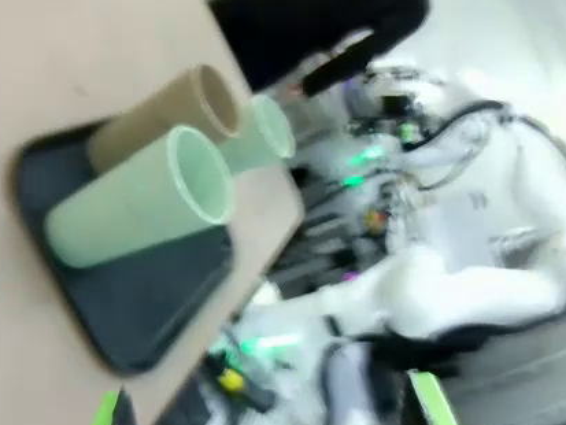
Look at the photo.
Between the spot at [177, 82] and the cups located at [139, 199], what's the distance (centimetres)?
14.7

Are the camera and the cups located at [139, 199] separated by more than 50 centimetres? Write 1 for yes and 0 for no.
0

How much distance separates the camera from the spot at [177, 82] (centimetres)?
47.1

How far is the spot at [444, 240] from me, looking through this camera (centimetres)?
245.4

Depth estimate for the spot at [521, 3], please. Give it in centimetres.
404.5

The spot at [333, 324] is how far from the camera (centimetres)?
97.2

